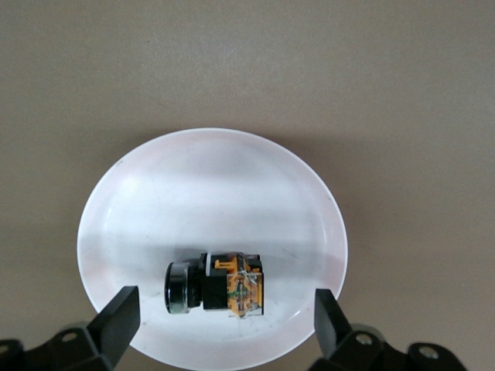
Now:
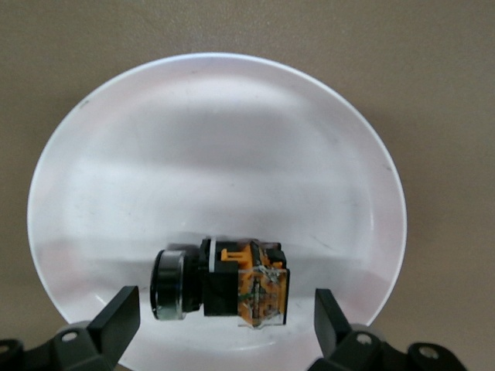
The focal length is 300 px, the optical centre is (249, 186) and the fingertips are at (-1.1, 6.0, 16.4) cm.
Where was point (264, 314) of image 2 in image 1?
[247, 307]
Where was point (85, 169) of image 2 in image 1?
[116, 205]
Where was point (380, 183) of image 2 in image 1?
[327, 209]
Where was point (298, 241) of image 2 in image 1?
[273, 252]
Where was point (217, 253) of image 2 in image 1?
[212, 263]
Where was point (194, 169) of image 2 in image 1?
[194, 202]
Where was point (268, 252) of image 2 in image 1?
[250, 261]
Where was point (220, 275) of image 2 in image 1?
[214, 278]
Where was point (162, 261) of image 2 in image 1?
[172, 270]
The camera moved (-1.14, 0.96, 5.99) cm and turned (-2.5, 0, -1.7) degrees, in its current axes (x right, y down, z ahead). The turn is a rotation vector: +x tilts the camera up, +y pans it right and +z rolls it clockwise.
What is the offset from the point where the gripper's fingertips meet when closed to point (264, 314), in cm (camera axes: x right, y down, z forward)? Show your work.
In image 1: (247, 307)
Lens distortion: small
With the camera's turn undone = (247, 307) rotated by (2.5, 0, 1.7) degrees = (244, 292)
Disparity in y = 292 - 314 = -22 px
Pixels from centre = 292 - 186 = 106 px
Depth = (focal length * move down - pixels from centre * move ahead) / disparity = (300 * 0.96 - 106 * 5.99) / (-22) = (288 - 634.94) / (-22) = -346.94 / (-22) = 15.8 cm
Right of the camera = (x - centre x) * depth / focal length = (264 - 249) * 15.8 / 300 = 0.8 cm
Down from the camera = (y - centre y) * depth / focal length = (314 - 186) * 15.8 / 300 = 6.7 cm
Offset = (right, down, depth) - fingertips = (0.8, 6.7, 15.8) - (-1.1, 6.0, 16.4) = (1.9, 0.7, -0.6) cm
Between the fingers? yes
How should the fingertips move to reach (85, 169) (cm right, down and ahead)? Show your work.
In image 1: (116, 205)
Lens distortion: small
With the camera's turn undone = (116, 205) rotated by (2.5, 0, 1.7) degrees = (116, 188)
Disparity in x = 116 - 85 = 31 px
Pixels from centre = 116 - 249 = -133 px
Depth = (focal length * move right - pixels from centre * move ahead) / disparity = (300 * (-1.14) - (-133) * 5.99) / 31 = (-342 - (-796.67)) / 31 = 454.67 / 31 = 14.7 cm
Right of the camera = (x - centre x) * depth / focal length = (85 - 249) * 14.7 / 300 = -8.0 cm
Down from the camera = (y - centre y) * depth / focal length = (169 - 186) * 14.7 / 300 = -0.8 cm
Offset = (right, down, depth) - fingertips = (-8.0, -0.8, 14.7) - (-1.1, 6.0, 16.4) = (-6.9, -6.8, -1.7) cm
Between the fingers? no
